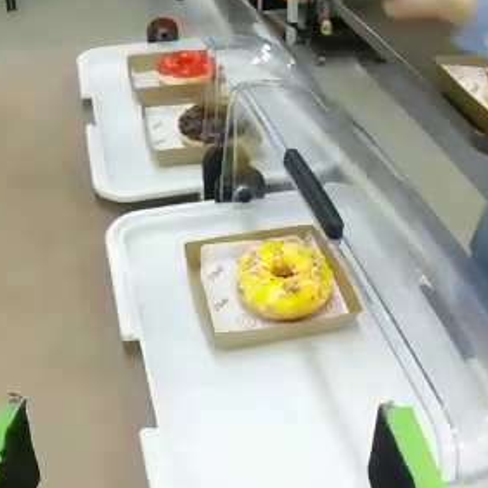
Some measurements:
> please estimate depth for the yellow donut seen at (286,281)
Around 58.3 centimeters
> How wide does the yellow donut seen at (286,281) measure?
Around 9.0 centimeters
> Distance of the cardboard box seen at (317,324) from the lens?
Around 56.6 centimeters
